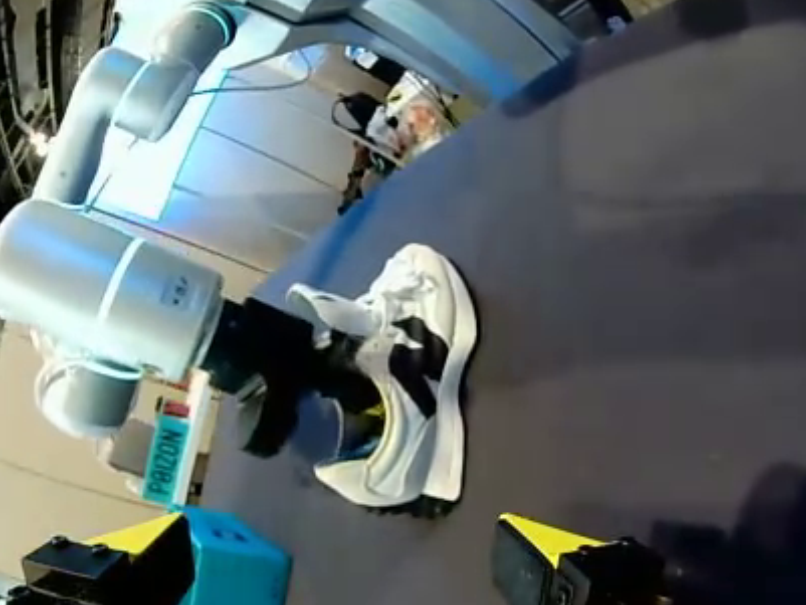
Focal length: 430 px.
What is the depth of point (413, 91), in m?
2.064
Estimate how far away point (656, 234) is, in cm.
25.2
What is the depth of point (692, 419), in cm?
20.1
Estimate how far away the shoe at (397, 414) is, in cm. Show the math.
Actual size ≈ 20.8 cm
Edges: (377, 281), (411, 501)
Size in pixels = sqrt((411 - 377)^2 + (501 - 281)^2) = 223 px
Depth = focal length * actual size / size in pixels = 430 * 20.8 / 223 = 40.1 cm
